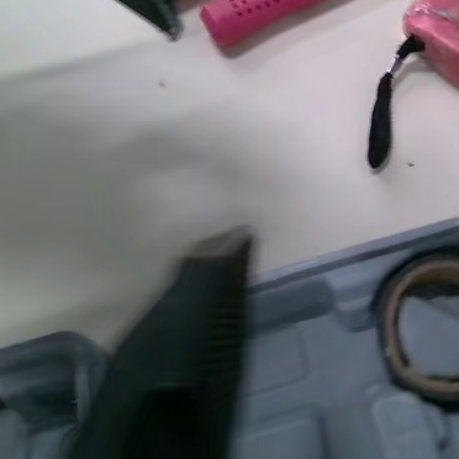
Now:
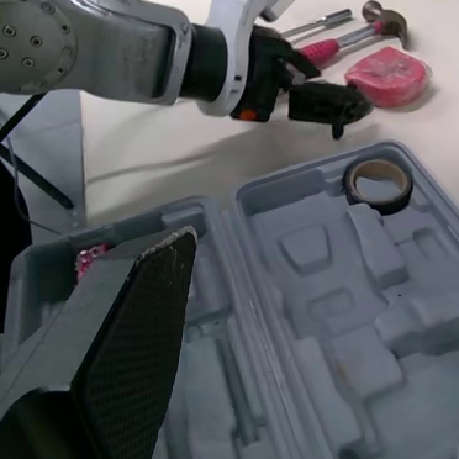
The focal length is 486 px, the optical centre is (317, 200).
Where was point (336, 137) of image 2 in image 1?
[374, 165]
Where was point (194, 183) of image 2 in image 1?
[100, 249]
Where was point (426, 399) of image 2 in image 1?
out of view
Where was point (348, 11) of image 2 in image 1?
out of view
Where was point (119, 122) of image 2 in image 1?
[7, 92]
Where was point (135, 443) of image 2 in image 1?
on the gripper
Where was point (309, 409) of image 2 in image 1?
out of view
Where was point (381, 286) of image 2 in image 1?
out of view
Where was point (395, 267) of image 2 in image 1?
out of view
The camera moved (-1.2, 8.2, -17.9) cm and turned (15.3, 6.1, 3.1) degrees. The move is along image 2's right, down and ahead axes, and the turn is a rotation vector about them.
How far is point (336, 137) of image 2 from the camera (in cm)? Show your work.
In image 1: (374, 165)
Lens distortion: small
Without the rotation = (374, 165) rotated by (-15.3, -6.1, -3.1) degrees = (324, 294)
Parallax in y = 294 − 137 = 157 px
Pixels from centre = 294 − 200 = 94 px
Depth = (focal length × move down − pixels from centre × move ahead) ÷ parallax = (486 × 8.2 − 94 × (-17.9)) ÷ 157 = (3985.2 − (-1682.6)) ÷ 157 = 5667.8 ÷ 157 = 36.1 cm
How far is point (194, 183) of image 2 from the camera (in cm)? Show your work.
In image 1: (100, 249)
Lens distortion: small
Without the rotation = (100, 249) rotated by (-15.3, -6.1, -3.1) degrees = (23, 410)
Parallax in y = 410 − 183 = 227 px
Pixels from centre = 410 − 200 = 210 px
Depth = (focal length × move down − pixels from centre × move ahead) ÷ parallax = (486 × 8.2 − 210 × (-17.9)) ÷ 227 = (3985.2 − (-3759)) ÷ 227 = 7744.2 ÷ 227 = 34.1 cm
